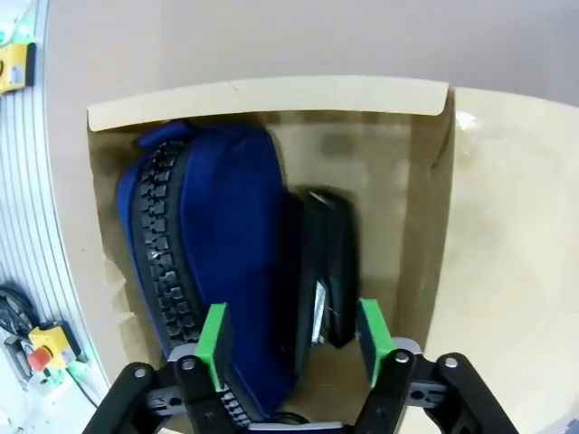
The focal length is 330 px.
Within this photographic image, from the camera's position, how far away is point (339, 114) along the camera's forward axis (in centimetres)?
20.8

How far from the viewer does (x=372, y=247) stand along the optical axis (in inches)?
9.07

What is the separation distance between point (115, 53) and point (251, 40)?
11.8 cm

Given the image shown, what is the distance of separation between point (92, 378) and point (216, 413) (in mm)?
629

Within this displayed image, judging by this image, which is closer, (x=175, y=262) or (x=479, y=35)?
(x=175, y=262)

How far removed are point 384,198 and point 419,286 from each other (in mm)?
67

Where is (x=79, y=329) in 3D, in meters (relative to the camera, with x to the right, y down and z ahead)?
(-0.387, 0.194, 0.492)

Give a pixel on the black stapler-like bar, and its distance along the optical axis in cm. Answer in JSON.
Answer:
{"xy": [330, 271], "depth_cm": 19.7}

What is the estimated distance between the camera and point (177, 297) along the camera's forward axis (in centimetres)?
14.3

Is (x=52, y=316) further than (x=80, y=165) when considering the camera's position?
Yes

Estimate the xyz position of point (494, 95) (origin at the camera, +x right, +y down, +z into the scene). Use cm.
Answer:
(8.5, -5.3, 11.1)

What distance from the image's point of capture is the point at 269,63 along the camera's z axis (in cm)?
20.5

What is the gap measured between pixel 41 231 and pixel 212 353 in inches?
20.74

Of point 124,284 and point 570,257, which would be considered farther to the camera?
point 124,284

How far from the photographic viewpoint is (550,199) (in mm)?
118

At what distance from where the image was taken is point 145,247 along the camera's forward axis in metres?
0.143

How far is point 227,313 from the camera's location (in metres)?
0.145

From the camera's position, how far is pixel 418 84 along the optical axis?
0.120 m
